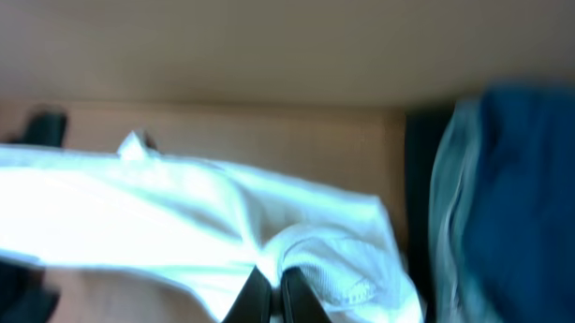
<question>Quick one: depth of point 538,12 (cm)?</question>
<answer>~22.0 centimeters</answer>
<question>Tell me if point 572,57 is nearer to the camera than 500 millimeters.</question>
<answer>yep</answer>
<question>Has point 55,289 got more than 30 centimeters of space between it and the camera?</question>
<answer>yep</answer>
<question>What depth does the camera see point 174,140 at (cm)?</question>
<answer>~50.5 centimeters</answer>
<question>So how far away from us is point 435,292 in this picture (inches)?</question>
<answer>~11.7 inches</answer>
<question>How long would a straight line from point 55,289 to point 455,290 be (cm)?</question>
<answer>~55.4 centimeters</answer>
